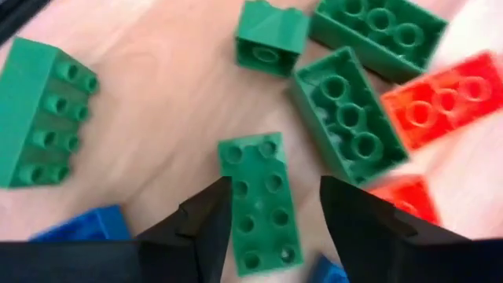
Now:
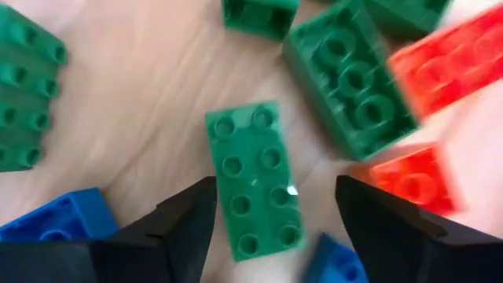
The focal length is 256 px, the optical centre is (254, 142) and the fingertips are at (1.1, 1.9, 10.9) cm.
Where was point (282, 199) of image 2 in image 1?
[281, 220]
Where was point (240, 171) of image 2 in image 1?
[246, 193]
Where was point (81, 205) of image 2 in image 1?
[104, 220]
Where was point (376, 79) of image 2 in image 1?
[369, 115]
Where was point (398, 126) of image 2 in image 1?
[387, 157]
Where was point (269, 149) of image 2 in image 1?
[272, 175]
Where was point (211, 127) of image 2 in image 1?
[222, 154]
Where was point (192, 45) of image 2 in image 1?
[207, 79]
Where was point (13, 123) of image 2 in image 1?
[52, 144]
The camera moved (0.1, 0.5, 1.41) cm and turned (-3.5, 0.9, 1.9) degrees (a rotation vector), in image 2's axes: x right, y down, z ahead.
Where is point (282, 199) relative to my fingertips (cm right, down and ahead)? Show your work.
In image 1: (281, 220)
Lens distortion: small
With the camera's turn undone = (281, 220) rotated by (3.5, -0.9, -1.9) degrees = (279, 202)
Parallax in x = 279 - 282 = -3 px, too small to triangulate
Estimated depth ≈ 10.3 cm
Right of the camera = (x - centre x) · depth / focal length = (282 - 254) · 10.3 / 256 = 1.1 cm
Down from the camera = (y - centre y) · depth / focal length = (199 - 142) · 10.3 / 256 = 2.3 cm
From the fingertips = (right, down, depth) - fingertips = (1.1, 2.3, 10.3) - (1.1, 1.9, 10.9) = (0.0, 0.4, -0.6) cm
Between the fingers? yes
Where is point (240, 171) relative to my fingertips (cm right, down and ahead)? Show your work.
In image 1: (246, 193)
Lens distortion: small
With the camera's turn undone = (246, 193) rotated by (3.5, -0.9, -1.9) degrees = (243, 177)
Parallax in y = 177 - 171 = 6 px, too small to triangulate
Estimated depth ≈ 10.1 cm
Right of the camera = (x - centre x) · depth / focal length = (240 - 254) · 10.1 / 256 = -0.6 cm
Down from the camera = (y - centre y) · depth / focal length = (171 - 142) · 10.1 / 256 = 1.1 cm
From the fingertips = (right, down, depth) - fingertips = (-0.6, 1.1, 10.1) - (1.1, 1.9, 10.9) = (-1.7, -0.8, -0.8) cm
Between the fingers? yes
